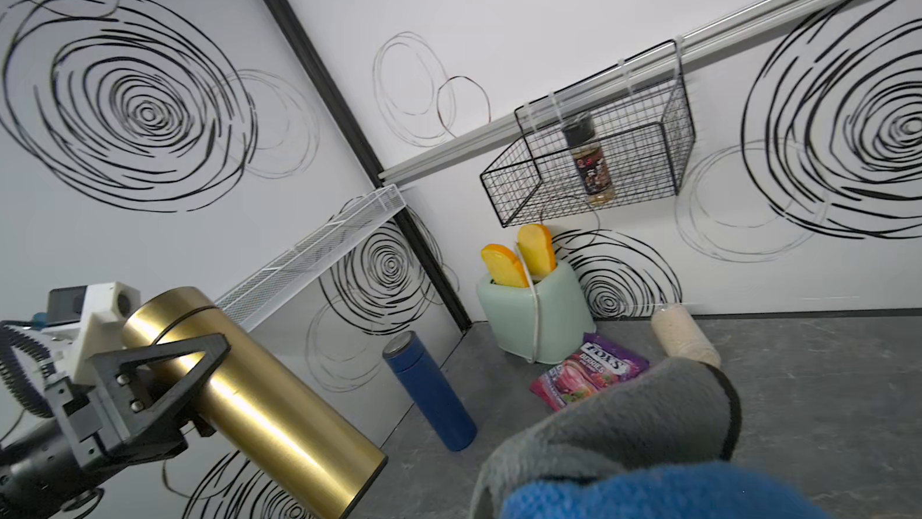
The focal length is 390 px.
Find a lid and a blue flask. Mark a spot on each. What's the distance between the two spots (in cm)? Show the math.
Lid: at (579, 130), depth ≈ 48.7 cm
Blue flask: at (415, 369), depth ≈ 63.3 cm
Difference across the image ≈ 39.0 cm
Depth difference = 63.3 - 48.7 = 14.6 cm
Total distance = √(difference across the image² + depth difference²) = √(39.0² + 14.6²) = 41.6 cm
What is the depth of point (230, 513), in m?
0.667
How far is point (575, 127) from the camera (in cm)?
48.6
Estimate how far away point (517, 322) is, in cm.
75.4
